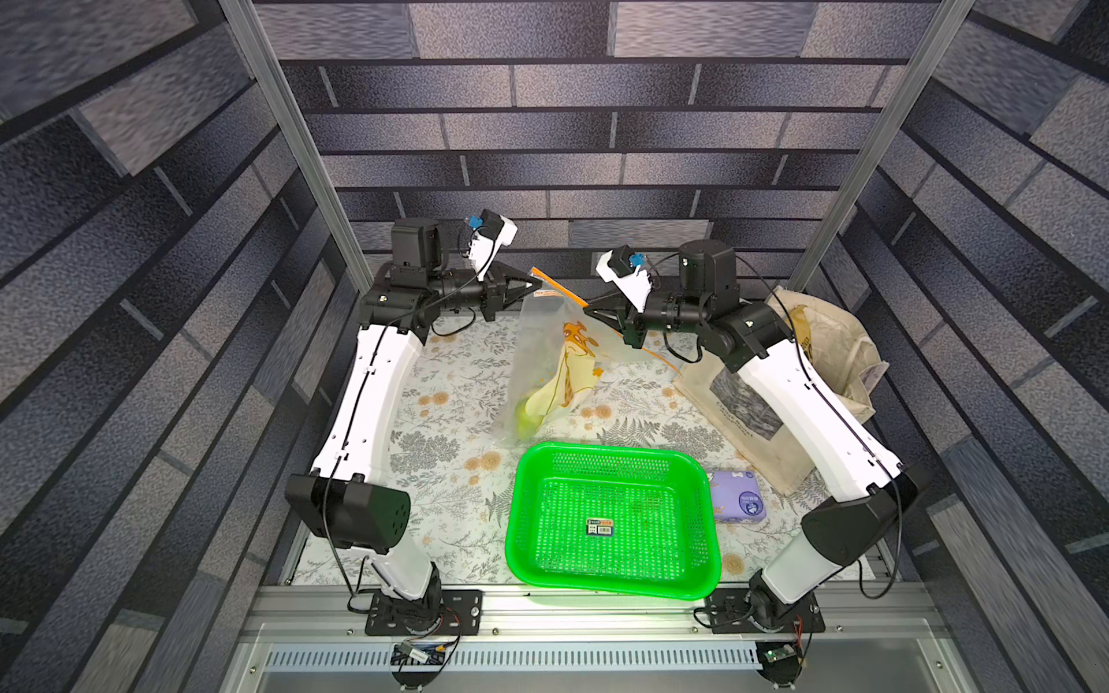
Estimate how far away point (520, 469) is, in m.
0.827
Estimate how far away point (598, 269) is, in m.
0.574
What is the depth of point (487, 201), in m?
1.004
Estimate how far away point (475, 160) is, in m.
0.927
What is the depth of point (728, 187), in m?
0.981
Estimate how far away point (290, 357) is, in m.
0.858
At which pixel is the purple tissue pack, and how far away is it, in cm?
(738, 495), 82.8 cm
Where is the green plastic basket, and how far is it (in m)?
(637, 518), 0.862 m
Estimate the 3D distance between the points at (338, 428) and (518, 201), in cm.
72.1
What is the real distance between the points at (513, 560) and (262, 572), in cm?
48.2
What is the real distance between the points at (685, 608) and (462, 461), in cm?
53.3
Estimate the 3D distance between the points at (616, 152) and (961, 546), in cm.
96.8
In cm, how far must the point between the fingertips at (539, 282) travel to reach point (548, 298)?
3.1
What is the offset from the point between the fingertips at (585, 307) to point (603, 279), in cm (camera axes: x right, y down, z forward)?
1.8, -2.8, -9.6
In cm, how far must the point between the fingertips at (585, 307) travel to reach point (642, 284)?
12.5
